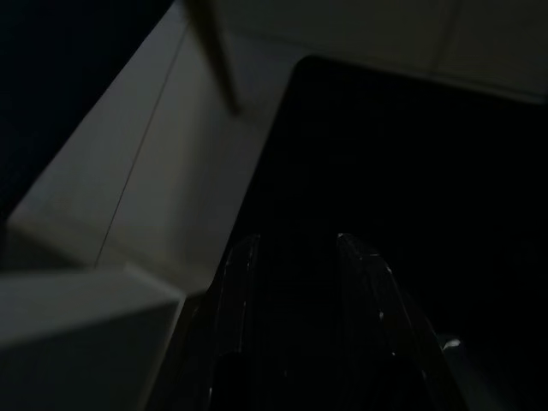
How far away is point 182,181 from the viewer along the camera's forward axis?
2.825 ft

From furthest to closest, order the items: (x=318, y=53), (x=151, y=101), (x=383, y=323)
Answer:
(x=151, y=101), (x=318, y=53), (x=383, y=323)

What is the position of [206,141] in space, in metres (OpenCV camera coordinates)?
(-0.168, -0.163, 0.852)

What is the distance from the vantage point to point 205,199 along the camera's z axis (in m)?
0.837

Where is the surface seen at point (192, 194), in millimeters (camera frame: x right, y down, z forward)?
(-204, -29, 849)

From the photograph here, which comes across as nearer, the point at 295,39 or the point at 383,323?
the point at 383,323

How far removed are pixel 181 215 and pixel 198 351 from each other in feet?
2.688

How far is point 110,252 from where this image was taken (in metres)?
0.908

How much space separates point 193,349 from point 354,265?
4.4 centimetres

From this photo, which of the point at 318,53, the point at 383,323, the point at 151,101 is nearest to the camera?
the point at 383,323

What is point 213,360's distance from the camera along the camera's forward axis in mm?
61

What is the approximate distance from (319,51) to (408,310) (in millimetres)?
839

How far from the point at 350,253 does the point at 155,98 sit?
944 mm

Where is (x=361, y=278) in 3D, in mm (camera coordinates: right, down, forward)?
(21, 17, 80)

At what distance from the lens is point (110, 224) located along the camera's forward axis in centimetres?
93.0

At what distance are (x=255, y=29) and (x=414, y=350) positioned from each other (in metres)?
0.914

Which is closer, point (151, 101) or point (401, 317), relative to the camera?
point (401, 317)

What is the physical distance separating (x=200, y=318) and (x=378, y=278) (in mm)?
40

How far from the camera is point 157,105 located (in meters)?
0.911

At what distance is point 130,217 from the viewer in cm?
90.2

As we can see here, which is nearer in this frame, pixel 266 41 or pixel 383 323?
pixel 383 323

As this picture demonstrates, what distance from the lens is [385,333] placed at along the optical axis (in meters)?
0.065

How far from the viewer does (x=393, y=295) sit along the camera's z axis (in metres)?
0.073
